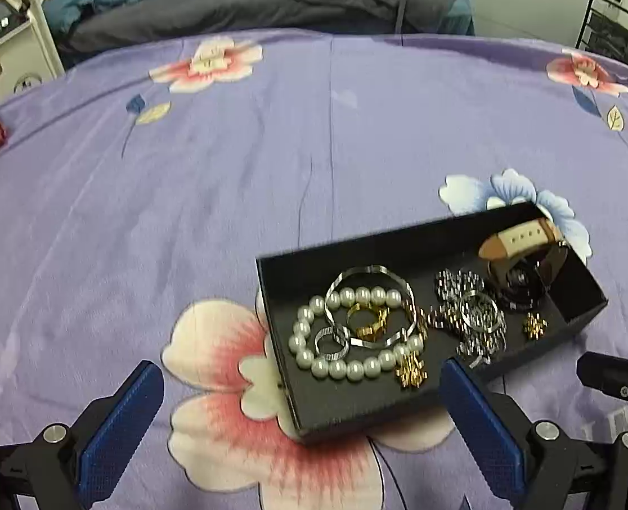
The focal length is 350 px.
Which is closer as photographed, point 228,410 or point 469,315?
point 228,410

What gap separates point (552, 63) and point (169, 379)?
649 mm

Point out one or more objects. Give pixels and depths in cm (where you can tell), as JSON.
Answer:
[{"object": "black tray", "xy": [416, 243], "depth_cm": 20.5}, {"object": "small silver ring", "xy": [331, 341]}, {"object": "silver chain", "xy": [472, 316]}, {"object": "purple flowered bedspread", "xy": [247, 153], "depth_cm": 30.6}]

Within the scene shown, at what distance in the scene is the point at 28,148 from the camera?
336mm

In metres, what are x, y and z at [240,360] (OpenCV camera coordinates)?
(-0.042, 0.060, 0.186)

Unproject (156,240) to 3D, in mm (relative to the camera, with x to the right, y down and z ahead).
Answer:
(-120, -11, 243)

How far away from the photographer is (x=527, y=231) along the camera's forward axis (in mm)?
175

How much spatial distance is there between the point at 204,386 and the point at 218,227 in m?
0.120

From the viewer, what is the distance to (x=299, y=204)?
266 millimetres

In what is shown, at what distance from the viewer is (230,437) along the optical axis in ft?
0.521

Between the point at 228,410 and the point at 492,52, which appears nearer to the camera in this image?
the point at 228,410

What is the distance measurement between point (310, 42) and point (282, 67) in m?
0.095

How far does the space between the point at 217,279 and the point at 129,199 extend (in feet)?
0.418

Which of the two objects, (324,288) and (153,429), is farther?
(324,288)

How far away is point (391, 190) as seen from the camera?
0.278 m

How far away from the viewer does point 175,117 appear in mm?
352

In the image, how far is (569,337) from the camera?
175 mm

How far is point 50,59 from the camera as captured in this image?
2.404 ft
